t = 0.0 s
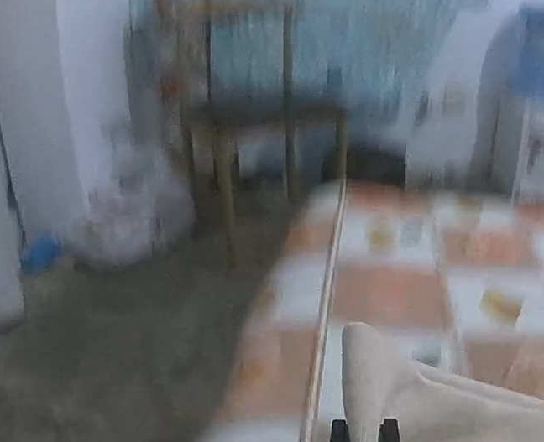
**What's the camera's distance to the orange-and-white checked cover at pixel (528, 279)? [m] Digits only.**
0.42

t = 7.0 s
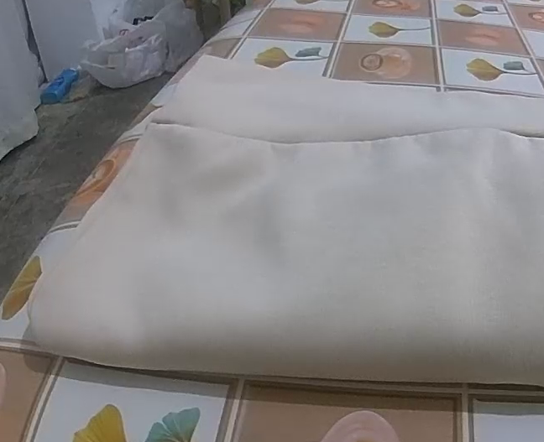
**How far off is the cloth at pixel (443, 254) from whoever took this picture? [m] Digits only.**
0.21

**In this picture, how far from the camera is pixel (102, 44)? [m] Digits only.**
1.60

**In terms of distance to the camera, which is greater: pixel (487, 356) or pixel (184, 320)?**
pixel (184, 320)

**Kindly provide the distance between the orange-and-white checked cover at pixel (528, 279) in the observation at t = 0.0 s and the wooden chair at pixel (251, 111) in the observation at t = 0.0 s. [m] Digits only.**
1.08

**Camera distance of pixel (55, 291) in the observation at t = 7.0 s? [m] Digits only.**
0.24

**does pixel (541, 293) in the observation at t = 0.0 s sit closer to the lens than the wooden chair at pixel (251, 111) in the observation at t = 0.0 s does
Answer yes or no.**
Yes.

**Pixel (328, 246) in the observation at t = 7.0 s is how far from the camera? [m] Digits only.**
0.23

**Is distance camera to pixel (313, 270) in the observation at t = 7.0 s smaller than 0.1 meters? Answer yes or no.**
No.

